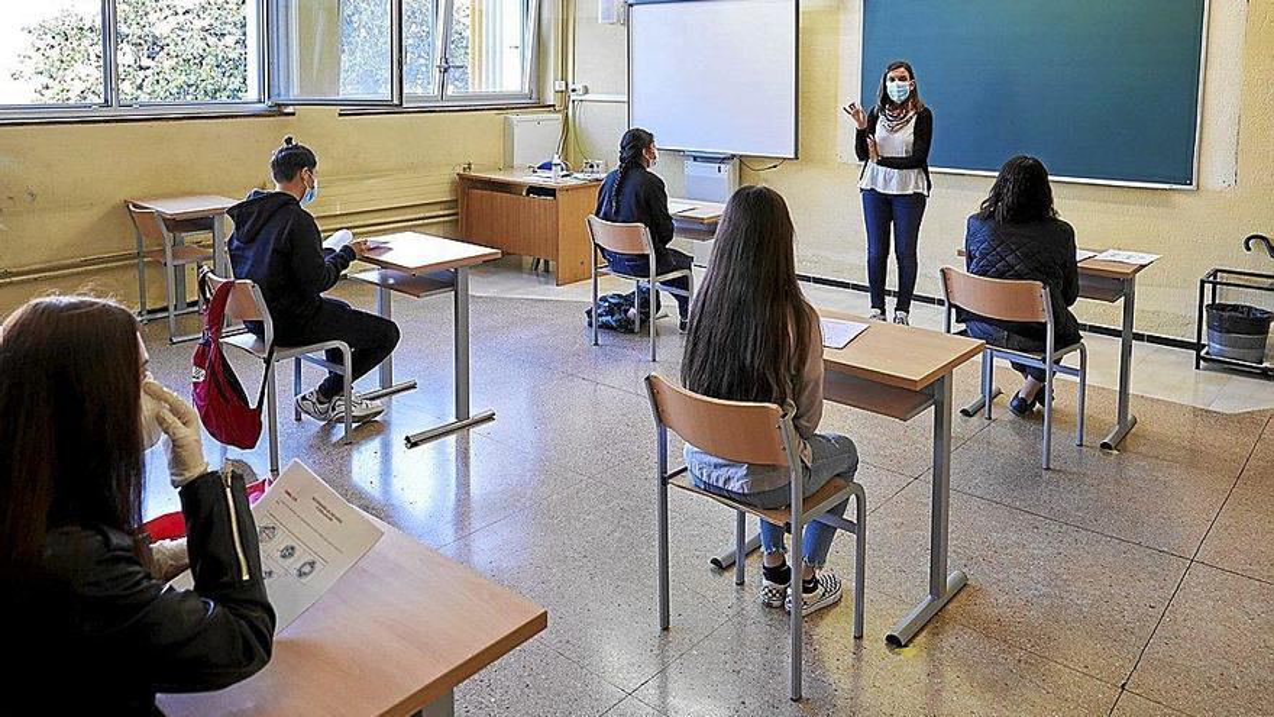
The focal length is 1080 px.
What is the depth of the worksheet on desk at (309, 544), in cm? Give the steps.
Endpoints: (380, 526), (275, 630)
Actual size ~ 21.1 cm
Apparent size = sqrt((380 - 275)**2 + (630 - 526)**2) = 148 px
Depth = focal length * actual size / apparent size = 1080 * 21.1 / 148 = 154.0 cm
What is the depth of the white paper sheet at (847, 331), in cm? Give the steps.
Endpoints: (820, 321), (868, 327)
Actual size ~ 13.8 cm
Apparent size = sqrt((868 - 820)**2 + (327 - 321)**2) = 48 px
Depth = focal length * actual size / apparent size = 1080 * 13.8 / 48 = 310.5 cm
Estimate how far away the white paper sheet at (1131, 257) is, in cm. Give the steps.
Endpoints: (1098, 254), (1155, 261)
Actual size ~ 23.5 cm
Apparent size = sqrt((1155 - 1098)**2 + (261 - 254)**2) = 57 px
Depth = focal length * actual size / apparent size = 1080 * 23.5 / 57 = 445.3 cm
